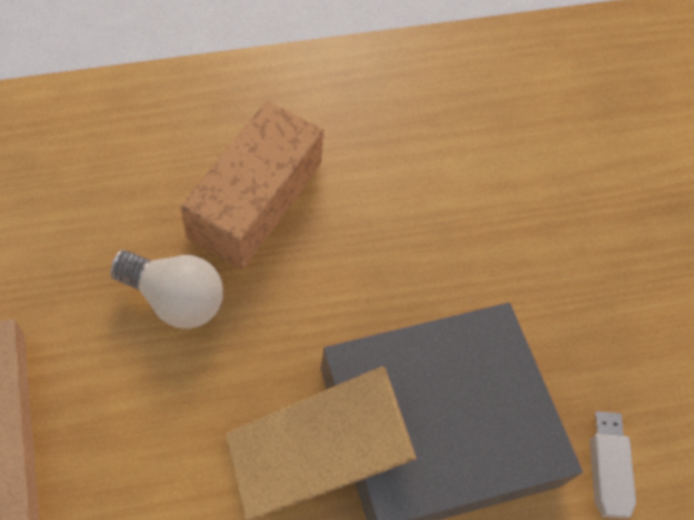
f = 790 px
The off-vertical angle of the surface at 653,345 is 90 degrees.
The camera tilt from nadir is 29 degrees.
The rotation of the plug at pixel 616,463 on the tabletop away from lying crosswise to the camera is 87 degrees.
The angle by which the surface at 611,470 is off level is 0 degrees.
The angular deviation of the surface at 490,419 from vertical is 90 degrees.
